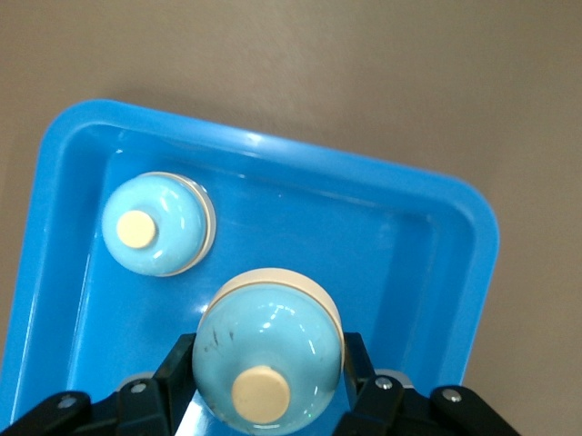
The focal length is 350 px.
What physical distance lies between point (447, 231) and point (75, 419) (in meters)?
0.199

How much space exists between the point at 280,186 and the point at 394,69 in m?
0.102

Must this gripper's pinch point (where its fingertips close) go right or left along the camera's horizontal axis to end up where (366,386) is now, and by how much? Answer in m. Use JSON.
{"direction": "right", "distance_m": 0.034}

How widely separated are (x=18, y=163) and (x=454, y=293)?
0.282m

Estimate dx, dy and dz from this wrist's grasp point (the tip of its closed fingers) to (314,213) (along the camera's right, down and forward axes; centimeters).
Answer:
(2.4, -6.4, 6.0)

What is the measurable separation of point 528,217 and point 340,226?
0.122 metres

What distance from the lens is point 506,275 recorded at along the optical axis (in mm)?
227

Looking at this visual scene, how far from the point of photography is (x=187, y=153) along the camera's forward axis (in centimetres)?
20.8

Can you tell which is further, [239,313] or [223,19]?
[223,19]

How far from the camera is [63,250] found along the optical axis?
0.208 m

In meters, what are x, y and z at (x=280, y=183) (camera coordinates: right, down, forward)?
(-0.008, -0.023, 0.221)

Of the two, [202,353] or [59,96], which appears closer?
[202,353]

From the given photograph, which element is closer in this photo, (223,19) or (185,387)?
(185,387)

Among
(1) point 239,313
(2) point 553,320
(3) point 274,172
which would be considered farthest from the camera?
(2) point 553,320

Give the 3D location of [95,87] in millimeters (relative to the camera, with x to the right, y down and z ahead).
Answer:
(-125, -84, 221)

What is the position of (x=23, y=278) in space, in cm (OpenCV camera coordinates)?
(-15.3, 3.3, 19.8)

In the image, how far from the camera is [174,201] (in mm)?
191

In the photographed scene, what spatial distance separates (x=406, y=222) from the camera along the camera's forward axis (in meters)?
0.223

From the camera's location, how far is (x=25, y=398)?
0.680 feet

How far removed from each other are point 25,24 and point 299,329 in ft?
0.824

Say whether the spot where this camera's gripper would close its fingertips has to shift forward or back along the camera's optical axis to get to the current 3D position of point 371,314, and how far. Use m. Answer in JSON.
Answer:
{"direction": "forward", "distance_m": 0.064}

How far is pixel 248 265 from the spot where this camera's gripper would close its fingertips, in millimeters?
72

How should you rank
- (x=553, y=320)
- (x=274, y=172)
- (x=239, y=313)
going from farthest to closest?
(x=553, y=320) > (x=274, y=172) > (x=239, y=313)

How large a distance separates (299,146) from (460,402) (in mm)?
136

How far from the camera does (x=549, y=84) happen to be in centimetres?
21.8

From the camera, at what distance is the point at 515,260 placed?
227 millimetres

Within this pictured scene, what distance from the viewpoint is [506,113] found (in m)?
0.219
